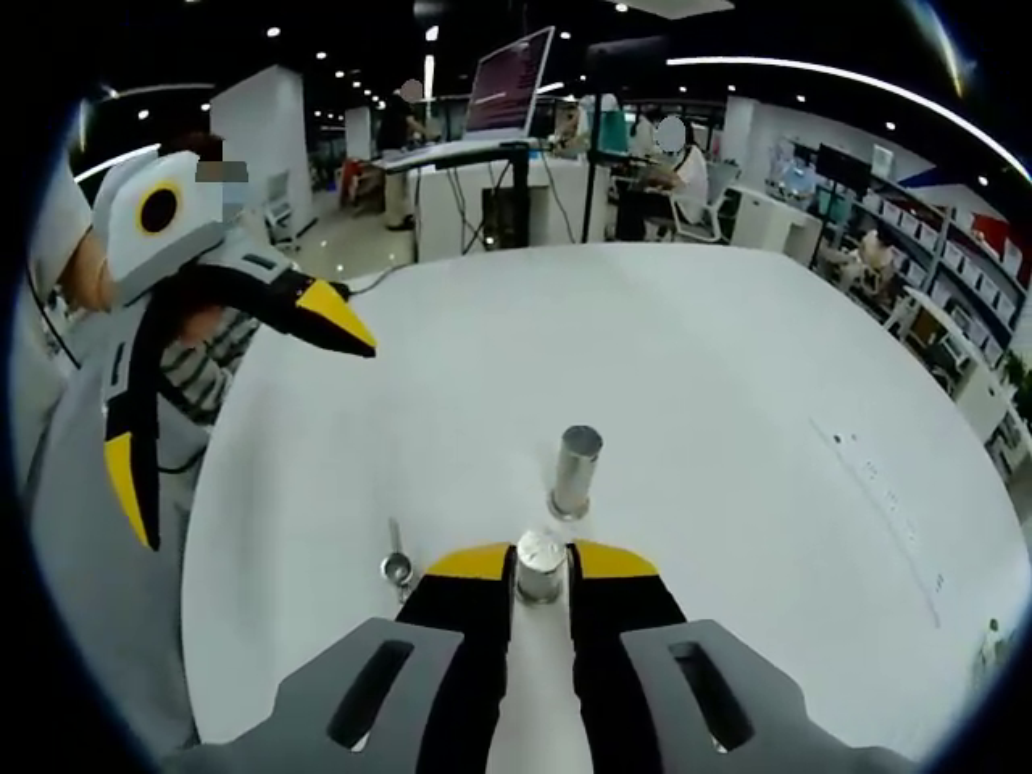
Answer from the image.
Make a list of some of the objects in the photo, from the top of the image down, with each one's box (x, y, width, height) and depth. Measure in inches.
- office chair: [669, 163, 71, 80], 67.6 in
- office chair: [264, 169, 36, 83], 92.2 in
- metal measuring spoon: [381, 518, 33, 85], 4.4 in

